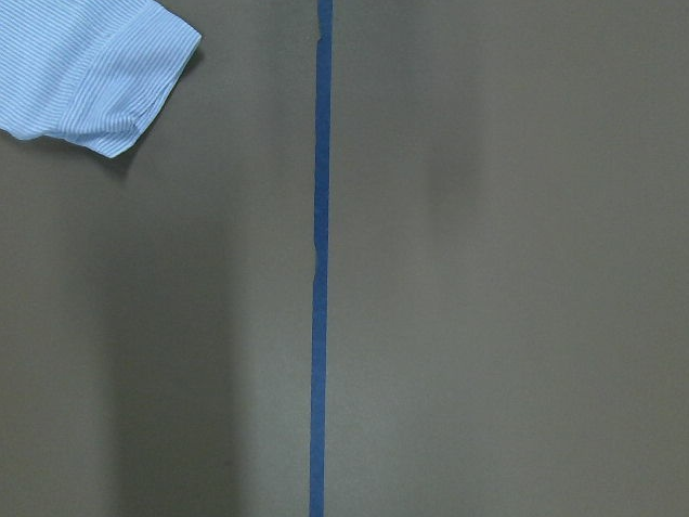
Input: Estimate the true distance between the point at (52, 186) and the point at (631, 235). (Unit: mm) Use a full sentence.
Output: The segment joining the point at (52, 186) and the point at (631, 235) has a length of 393 mm.
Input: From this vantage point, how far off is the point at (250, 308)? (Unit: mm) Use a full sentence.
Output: The depth at the point at (250, 308) is 339 mm.
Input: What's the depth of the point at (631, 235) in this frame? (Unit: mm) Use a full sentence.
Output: The point at (631, 235) is at a depth of 348 mm.
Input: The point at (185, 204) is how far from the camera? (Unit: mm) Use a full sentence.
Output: Relative to the camera, the point at (185, 204) sits at a depth of 333 mm.
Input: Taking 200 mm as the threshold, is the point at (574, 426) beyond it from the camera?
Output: yes
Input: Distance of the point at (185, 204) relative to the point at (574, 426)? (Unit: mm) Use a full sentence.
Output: The 3D distance between the point at (574, 426) and the point at (185, 204) comes to 311 mm.
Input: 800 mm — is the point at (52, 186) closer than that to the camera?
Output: yes
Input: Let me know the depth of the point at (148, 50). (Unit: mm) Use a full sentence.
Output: The estimated depth of the point at (148, 50) from the camera is 324 mm.
